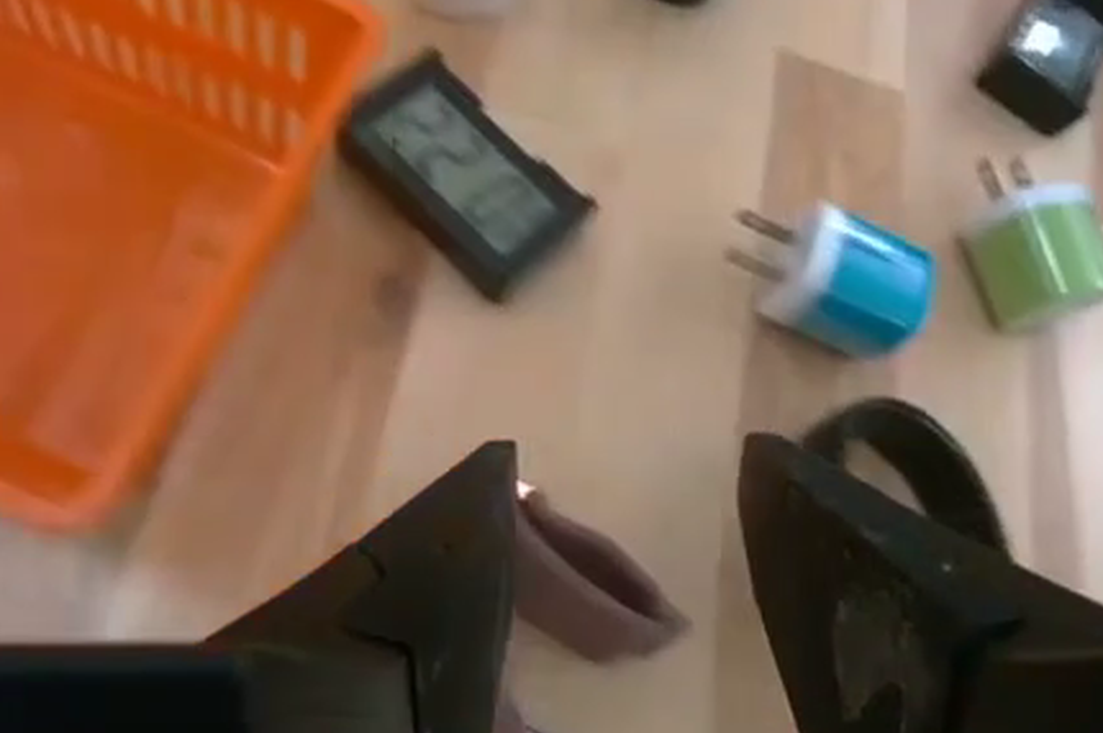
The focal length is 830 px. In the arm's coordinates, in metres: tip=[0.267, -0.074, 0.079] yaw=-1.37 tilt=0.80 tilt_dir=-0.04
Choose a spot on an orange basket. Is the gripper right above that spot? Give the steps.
Orange basket: at (19, 247)
Where the gripper would land: (533, 558)
Gap right in the image ≈ -0.117 m
Gap up in the image ≈ 0.067 m
Image right, in the arm's axes = (cos(yaw), sin(yaw)) = (cos(-1.37), sin(-1.37)) = (0.199, -0.980)
Image up, in the arm's axes = (-sin(yaw), cos(yaw)) = (0.980, 0.199)
Move = gap right · image right + gap up · image up = -0.117 · (0.199, -0.980) + 0.067 · (0.980, 0.199) = (0.042, 0.128) m
Target = tip + move = (0.267, -0.074) + (0.042, 0.128) = (0.309, 0.054) m
Length of the move = √(0.042² + 0.128²) = 0.135 m
Lined up (within 0.02 m)? 0.135 ≥ 0.02, so no
